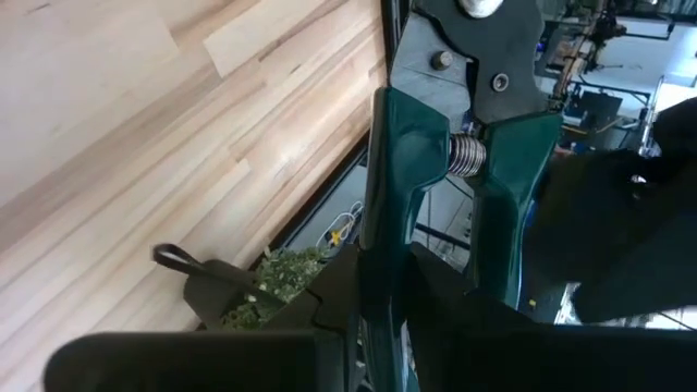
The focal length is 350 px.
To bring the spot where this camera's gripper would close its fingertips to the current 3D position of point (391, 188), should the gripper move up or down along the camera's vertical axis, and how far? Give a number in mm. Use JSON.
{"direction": "up", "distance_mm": 21}

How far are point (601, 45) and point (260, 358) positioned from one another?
653.0 centimetres

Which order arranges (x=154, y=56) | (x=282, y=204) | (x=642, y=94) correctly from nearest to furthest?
(x=154, y=56) < (x=282, y=204) < (x=642, y=94)

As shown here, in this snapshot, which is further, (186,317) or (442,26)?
(186,317)

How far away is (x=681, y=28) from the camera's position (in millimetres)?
4646

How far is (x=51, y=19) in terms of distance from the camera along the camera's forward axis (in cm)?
23.3

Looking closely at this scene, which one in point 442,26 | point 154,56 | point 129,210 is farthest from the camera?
point 129,210

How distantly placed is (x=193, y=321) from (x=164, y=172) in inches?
8.48

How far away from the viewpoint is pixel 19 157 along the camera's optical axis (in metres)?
0.24

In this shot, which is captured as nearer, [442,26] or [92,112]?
[442,26]

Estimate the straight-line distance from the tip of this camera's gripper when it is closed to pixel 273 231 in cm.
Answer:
43.3

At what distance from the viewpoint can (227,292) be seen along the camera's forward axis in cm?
38.4

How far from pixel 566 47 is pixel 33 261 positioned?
5.68 meters

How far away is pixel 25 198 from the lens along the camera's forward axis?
0.842 ft

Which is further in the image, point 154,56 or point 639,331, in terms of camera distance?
point 154,56

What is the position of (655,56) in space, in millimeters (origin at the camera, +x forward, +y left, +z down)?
(4757, -4224, -1941)

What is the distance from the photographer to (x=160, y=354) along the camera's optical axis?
35mm

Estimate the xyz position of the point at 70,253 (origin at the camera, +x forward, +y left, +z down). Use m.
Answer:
(0.296, 0.233, 0.046)

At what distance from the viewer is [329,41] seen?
1.546 feet

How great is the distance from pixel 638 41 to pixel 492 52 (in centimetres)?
658.7

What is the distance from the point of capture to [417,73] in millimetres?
92

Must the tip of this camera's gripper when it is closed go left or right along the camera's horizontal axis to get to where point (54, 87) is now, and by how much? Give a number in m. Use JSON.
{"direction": "left", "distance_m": 0.216}

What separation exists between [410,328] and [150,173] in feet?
1.04

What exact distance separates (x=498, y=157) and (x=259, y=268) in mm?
314

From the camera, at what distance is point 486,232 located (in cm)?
10.3

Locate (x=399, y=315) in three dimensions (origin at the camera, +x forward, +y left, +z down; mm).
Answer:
(97, -15, 32)

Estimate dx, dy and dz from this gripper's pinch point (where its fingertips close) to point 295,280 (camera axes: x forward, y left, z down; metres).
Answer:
(0.258, 0.062, 0.067)
